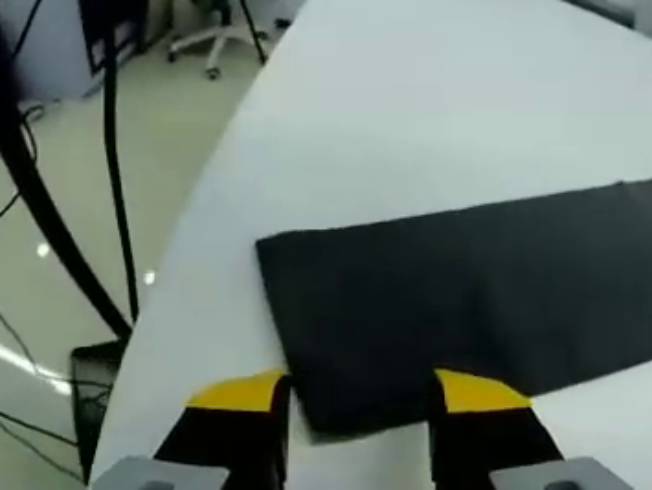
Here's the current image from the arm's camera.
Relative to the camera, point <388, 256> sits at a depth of 180 mm.
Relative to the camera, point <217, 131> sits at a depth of 1491 mm.
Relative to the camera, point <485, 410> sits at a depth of 86 mm.
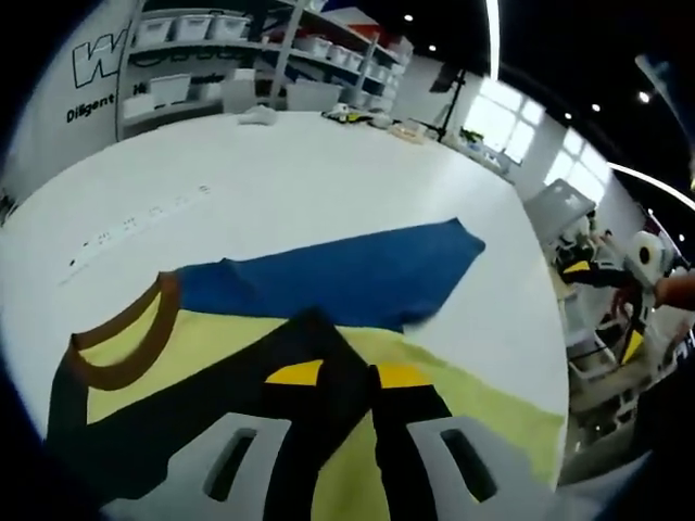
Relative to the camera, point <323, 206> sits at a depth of 314 mm.
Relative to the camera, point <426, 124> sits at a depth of 1539 mm.
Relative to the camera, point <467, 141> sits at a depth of 2989 mm.
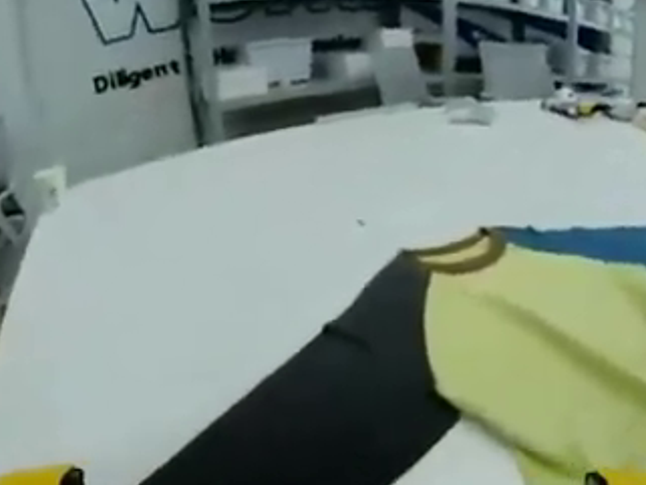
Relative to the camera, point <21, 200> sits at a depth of 1903 mm.
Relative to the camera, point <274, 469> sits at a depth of 246 mm.
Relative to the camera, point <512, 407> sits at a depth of 265 mm.
